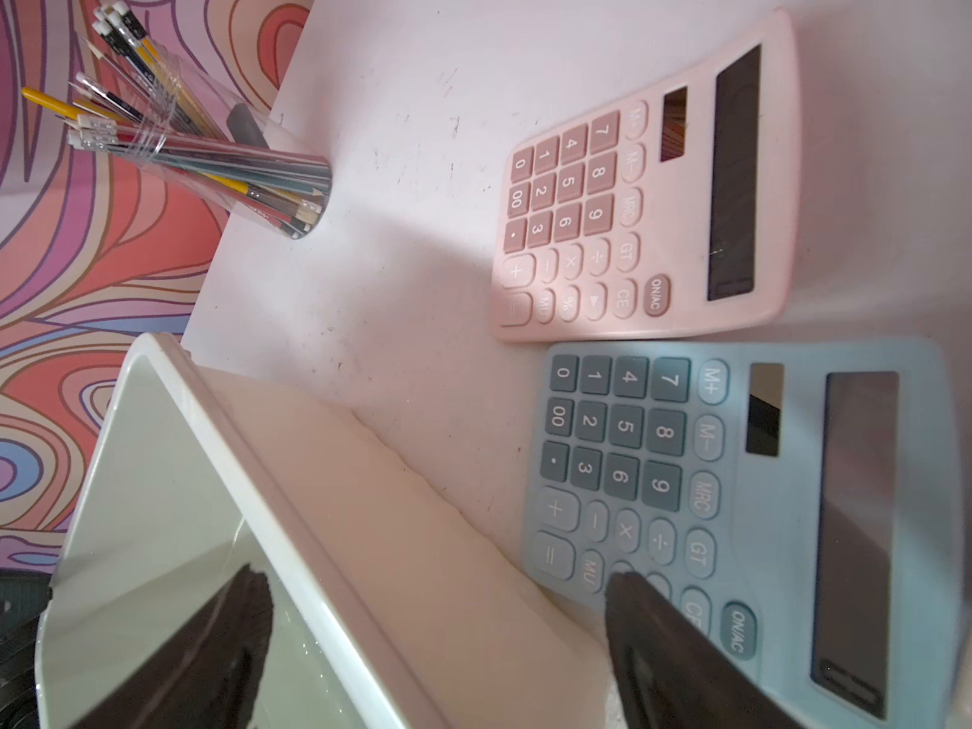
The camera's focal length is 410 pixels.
Query: What left-right shift would put the TCP in line with the blue calculator at pixel (765, 492), in cm? A rough figure will do. Tell me briefly.
Result: For the blue calculator at pixel (765, 492): 12cm to the right.
Query: Quick check: fingertips to the blue calculator at pixel (765, 492), along the approach axis, how far, in cm? A rough figure will do. Tell me briefly.
Result: The blue calculator at pixel (765, 492) is 6cm ahead.
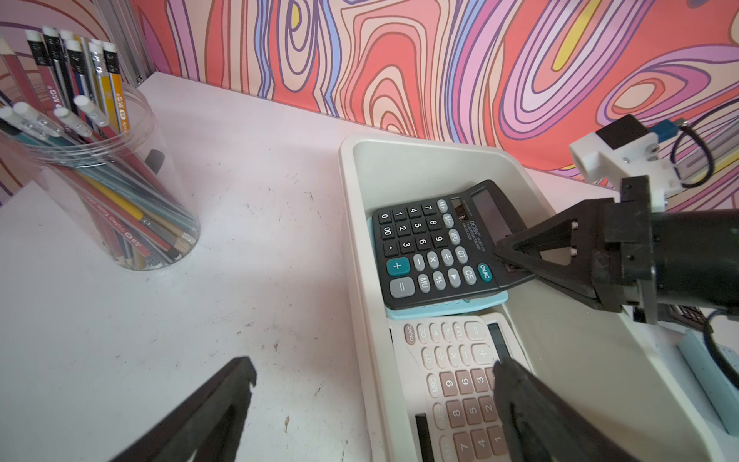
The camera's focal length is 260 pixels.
Query: What left-right shift would put the TCP in line with the black calculator at pixel (436, 243), in cm? A rough figure will do. Tell me briefly.
Result: For the black calculator at pixel (436, 243): 7cm to the right.
Query: Quick check: fingertips to the black calculator at pixel (436, 243), along the approach axis, how far, in cm? A rough figure will do. Tell me briefly.
Result: The black calculator at pixel (436, 243) is 17cm ahead.
